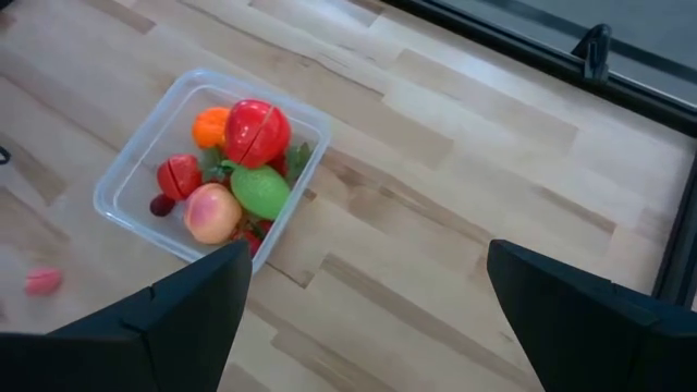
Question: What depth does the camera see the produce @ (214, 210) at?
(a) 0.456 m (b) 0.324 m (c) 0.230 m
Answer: (b)

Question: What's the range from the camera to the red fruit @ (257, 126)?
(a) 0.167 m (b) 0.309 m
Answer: (b)

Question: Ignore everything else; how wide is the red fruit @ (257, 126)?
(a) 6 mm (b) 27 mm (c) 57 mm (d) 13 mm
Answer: (c)

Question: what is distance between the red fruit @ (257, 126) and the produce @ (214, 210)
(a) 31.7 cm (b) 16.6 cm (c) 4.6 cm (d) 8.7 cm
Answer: (d)

